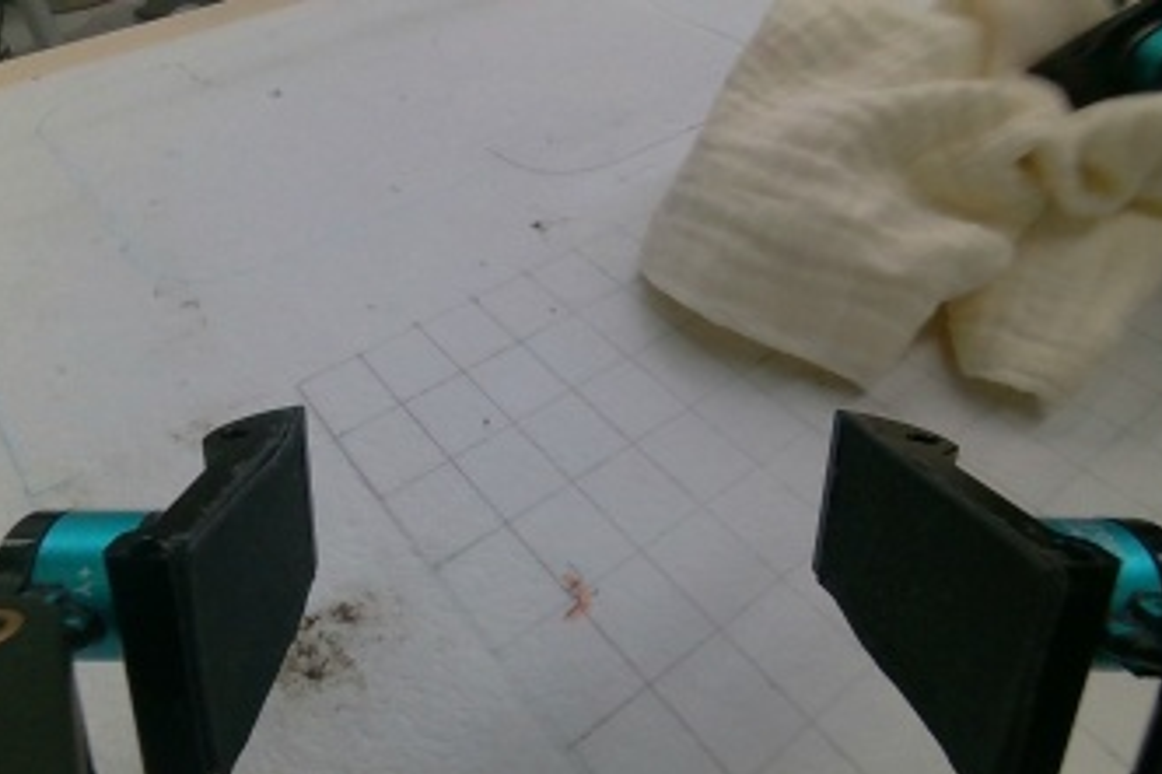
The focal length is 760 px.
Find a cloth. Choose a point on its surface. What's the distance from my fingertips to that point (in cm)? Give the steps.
Where the fingertips would meet: pixel (558, 470), depth ≈ 11.4 cm
Cloth: pixel (838, 211), depth ≈ 19.2 cm
Ahead = object depth - fingertip depth = 19.2 - 11.4 = 7.8 cm
Right of the fingertips ≈ 7.8 cm
Down from the fingertips ≈ -6.0 cm
Straight-line distance = √(ahead² + right² + down²) = √(7.8² + 7.8² + (-6.0)²) = 12.6 cm
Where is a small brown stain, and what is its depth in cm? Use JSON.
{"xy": [323, 639], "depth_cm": 15.8}
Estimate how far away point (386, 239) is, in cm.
25.3
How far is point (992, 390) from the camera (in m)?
0.198
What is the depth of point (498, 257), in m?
0.245
